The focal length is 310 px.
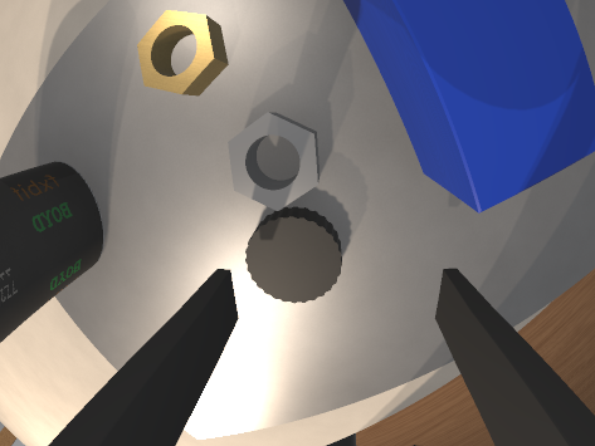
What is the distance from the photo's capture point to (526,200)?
119 mm

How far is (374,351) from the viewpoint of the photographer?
0.157 meters

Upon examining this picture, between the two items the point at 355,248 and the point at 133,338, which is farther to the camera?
the point at 133,338

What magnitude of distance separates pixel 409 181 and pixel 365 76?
0.157 feet

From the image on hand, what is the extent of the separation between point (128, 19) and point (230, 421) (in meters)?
0.262

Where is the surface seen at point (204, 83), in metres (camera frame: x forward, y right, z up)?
(0.112, -0.039, 0.056)

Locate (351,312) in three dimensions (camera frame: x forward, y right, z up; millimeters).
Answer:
(149, 27, -45)

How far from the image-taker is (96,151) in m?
0.134

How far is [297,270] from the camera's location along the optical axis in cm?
12.8

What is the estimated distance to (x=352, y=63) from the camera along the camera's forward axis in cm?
10.9

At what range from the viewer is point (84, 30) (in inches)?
4.42

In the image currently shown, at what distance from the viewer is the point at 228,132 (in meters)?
0.124

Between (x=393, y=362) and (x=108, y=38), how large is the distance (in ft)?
0.759

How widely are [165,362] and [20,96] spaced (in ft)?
0.648

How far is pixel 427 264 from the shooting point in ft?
0.444
